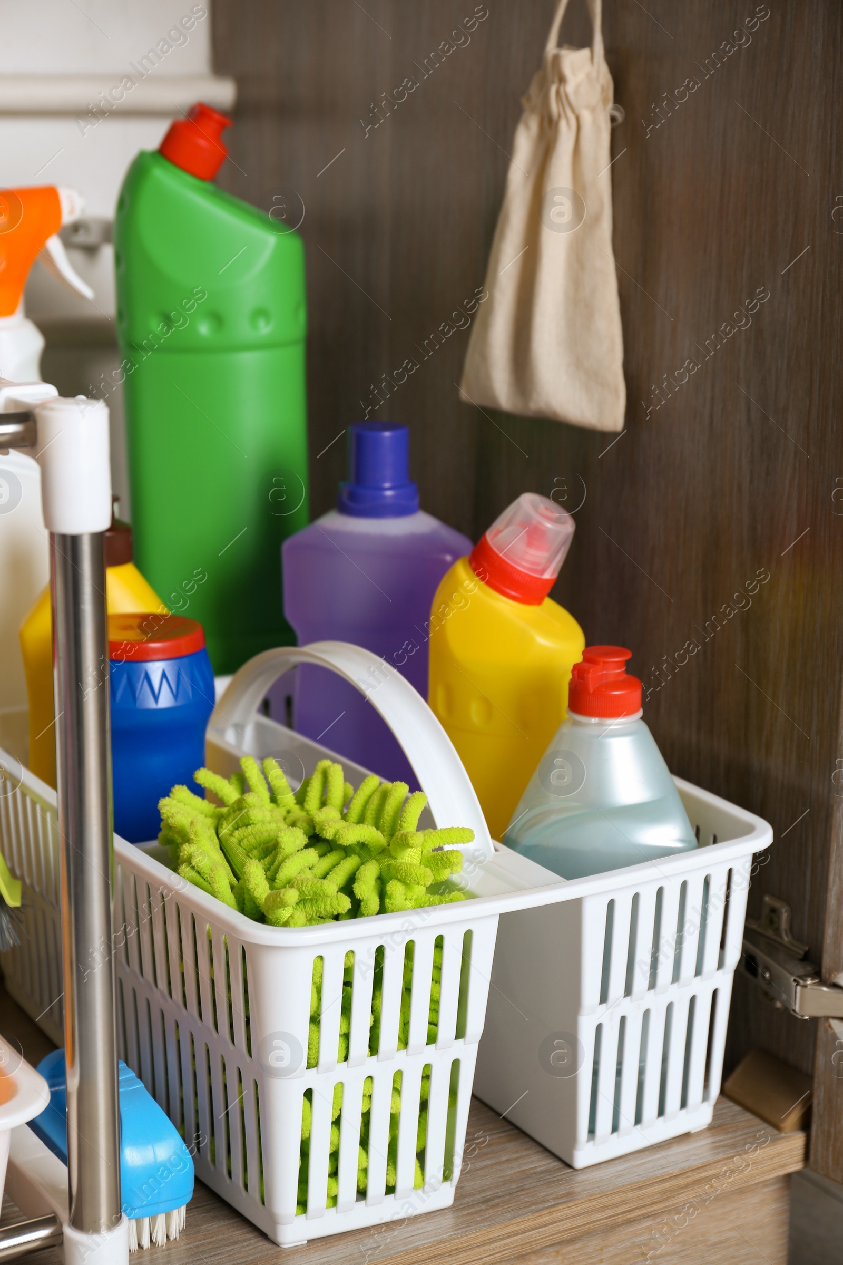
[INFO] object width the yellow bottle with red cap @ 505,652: 0.066 m
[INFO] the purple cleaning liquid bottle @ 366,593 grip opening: 0.076 m
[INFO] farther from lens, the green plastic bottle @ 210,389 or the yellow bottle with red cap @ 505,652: The green plastic bottle
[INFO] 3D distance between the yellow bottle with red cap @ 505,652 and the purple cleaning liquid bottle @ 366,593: 0.140 m
